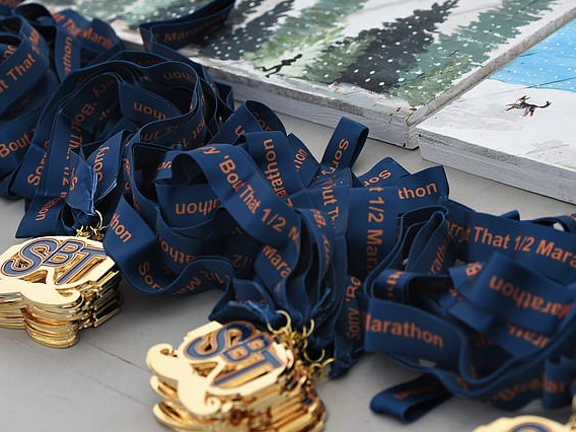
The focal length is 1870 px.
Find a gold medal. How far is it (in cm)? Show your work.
Position in the image: (238, 388)
Edges: (146, 365), (325, 408)
Size in pixels = √((325 − 146)² + (408 − 365)²) = 184 px
True size ≈ 7.5 cm
Depth = focal length × true size / size in pixels = 1870 × 7.5 / 184 = 76.2 cm
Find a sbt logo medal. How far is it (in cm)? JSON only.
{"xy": [49, 288], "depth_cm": 83.6}
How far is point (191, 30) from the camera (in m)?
1.03
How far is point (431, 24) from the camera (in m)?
1.00
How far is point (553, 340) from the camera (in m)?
0.75
